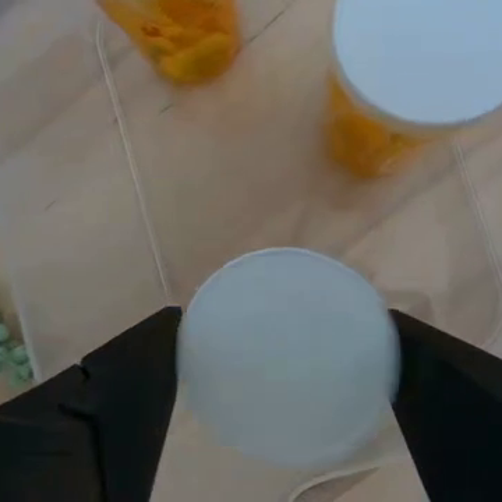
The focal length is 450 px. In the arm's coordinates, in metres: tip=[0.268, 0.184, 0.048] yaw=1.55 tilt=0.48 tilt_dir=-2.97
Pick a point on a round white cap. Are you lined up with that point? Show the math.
Round white cap: pixel (287, 340)
Spot straight below the gripper: (287, 334)
Gap right in the picture ≈ 0.001 m
Gap up in the picture ≈ 0.000 m
Picture right, in the arm's axes = (cos(yaw), sin(yaw)) = (cos(1.55), sin(1.55)) = (0.021, 1.000)
Picture up, in the arm's axes = (-sin(yaw), cos(yaw)) = (-1.000, 0.021)
Move = gap right × picture right + gap up × picture up = 0.001 × (0.021, 1.000) + 0.000 × (-1.000, 0.021) = (0.000, 0.001) m
Goal = tip + move = (0.268, 0.184) + (0.000, 0.001) = (0.268, 0.185) m
Length of the move = √(0.000² + 0.001²) = 0.001 m
Lined up (within 0.02 m)? 0.001 < 0.02, so yes
